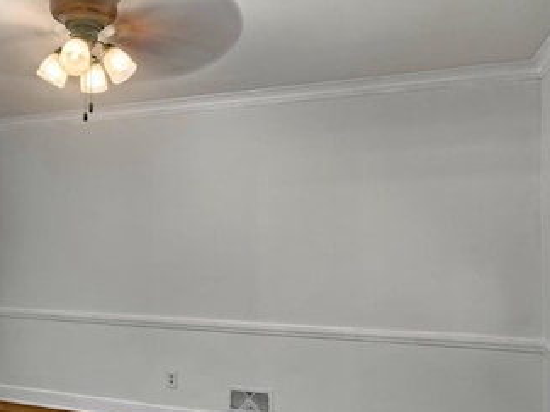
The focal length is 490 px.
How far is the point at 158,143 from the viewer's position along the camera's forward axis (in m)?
3.82

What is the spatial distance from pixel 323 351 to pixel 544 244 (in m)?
1.48

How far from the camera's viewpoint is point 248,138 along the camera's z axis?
369 centimetres

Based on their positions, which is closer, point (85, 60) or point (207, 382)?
point (85, 60)

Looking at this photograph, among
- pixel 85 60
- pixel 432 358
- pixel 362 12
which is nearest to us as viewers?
pixel 85 60

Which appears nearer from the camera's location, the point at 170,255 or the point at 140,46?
the point at 140,46

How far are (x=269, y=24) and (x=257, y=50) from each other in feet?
1.08

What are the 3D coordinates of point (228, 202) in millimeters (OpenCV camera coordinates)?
(-367, -18, 3681)

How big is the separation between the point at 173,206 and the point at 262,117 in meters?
0.93

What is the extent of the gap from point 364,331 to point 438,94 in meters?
1.62

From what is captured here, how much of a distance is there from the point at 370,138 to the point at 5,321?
338cm

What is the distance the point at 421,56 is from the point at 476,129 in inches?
24.4

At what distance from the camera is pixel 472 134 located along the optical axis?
343 cm

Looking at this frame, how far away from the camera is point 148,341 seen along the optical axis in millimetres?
3713

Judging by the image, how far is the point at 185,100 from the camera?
3.75 metres

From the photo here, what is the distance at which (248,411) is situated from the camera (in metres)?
3.52

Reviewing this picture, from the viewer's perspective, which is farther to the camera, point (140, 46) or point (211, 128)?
point (211, 128)

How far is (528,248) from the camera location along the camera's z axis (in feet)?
10.9

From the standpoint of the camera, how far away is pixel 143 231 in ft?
12.4

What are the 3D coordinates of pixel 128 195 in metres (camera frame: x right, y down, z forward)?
(-1.19, -0.08, 3.84)

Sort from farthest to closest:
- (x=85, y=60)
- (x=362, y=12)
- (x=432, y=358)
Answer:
(x=432, y=358) > (x=362, y=12) > (x=85, y=60)

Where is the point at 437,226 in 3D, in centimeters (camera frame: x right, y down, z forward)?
(101, 15, 342)

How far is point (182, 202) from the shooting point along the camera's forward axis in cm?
375
